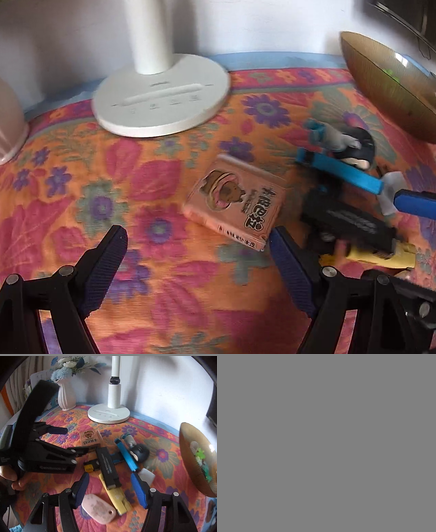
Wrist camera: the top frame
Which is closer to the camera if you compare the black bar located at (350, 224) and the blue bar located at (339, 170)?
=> The black bar
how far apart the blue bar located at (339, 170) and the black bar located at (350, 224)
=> 0.046 meters
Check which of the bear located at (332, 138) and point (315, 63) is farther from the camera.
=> Point (315, 63)
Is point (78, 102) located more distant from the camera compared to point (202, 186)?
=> Yes
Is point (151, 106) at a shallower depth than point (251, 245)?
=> No
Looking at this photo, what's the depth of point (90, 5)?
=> 0.170 meters
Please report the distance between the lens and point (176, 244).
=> 0.125 meters
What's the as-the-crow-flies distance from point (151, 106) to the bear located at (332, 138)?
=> 0.158 meters
